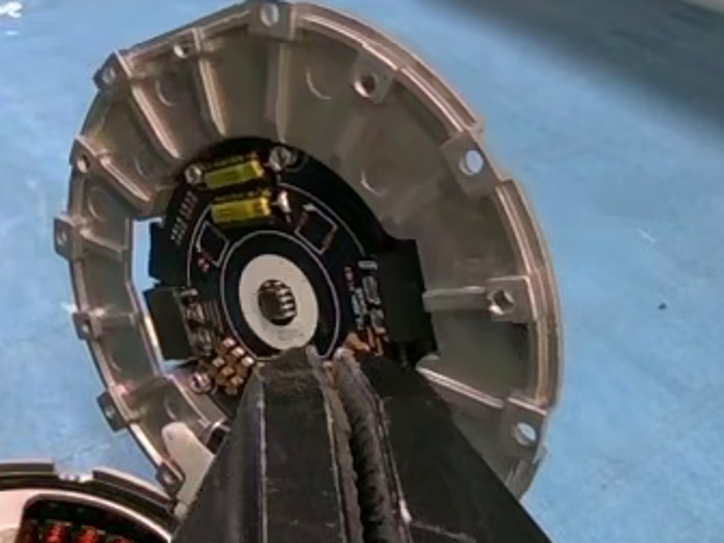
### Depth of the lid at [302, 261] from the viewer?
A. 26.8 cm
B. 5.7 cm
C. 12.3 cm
C

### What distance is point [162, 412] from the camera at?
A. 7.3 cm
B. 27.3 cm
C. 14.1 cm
C

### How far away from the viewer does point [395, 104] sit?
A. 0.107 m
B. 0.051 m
A

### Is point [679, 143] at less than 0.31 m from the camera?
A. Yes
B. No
B

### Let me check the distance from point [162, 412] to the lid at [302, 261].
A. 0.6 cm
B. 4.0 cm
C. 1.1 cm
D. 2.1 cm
B

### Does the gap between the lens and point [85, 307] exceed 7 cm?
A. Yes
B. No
A

